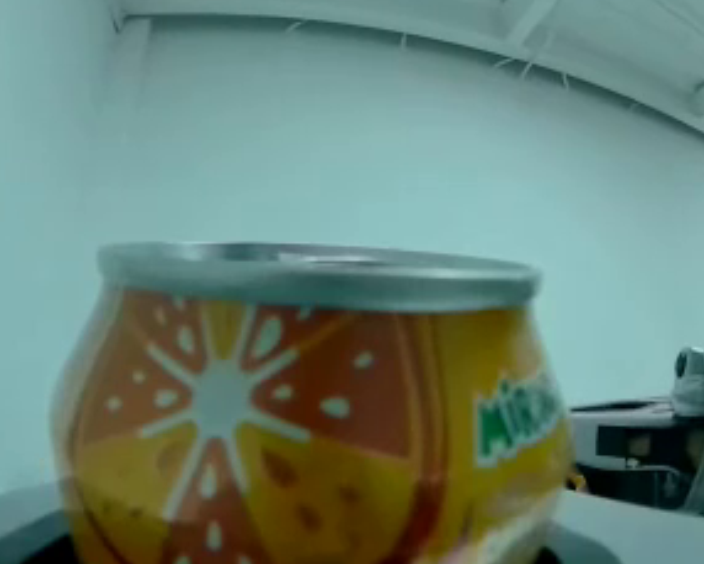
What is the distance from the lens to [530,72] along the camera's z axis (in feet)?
6.628

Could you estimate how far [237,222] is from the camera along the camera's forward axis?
1385 mm

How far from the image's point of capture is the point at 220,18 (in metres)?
1.532

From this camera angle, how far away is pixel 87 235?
1.178m

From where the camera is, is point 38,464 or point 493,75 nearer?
point 38,464

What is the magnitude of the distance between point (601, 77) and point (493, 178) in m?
1.211

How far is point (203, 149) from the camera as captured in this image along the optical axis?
1395 millimetres

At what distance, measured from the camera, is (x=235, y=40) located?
60.25 inches

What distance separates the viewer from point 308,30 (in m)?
1.648

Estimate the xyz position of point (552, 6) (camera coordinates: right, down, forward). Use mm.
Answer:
(1059, -1361, 1559)

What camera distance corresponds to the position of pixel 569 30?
1867mm

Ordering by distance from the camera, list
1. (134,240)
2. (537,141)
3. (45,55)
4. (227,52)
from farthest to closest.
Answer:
(537,141) > (227,52) > (134,240) > (45,55)

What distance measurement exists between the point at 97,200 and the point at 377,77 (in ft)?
4.597

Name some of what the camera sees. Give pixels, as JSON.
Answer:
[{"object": "can", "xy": [306, 464]}]

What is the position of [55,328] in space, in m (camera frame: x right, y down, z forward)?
(-0.969, 0.160, 0.981)

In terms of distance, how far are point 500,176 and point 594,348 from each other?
39.18 inches

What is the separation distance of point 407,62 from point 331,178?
82.3cm

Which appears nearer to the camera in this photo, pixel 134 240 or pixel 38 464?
pixel 38 464
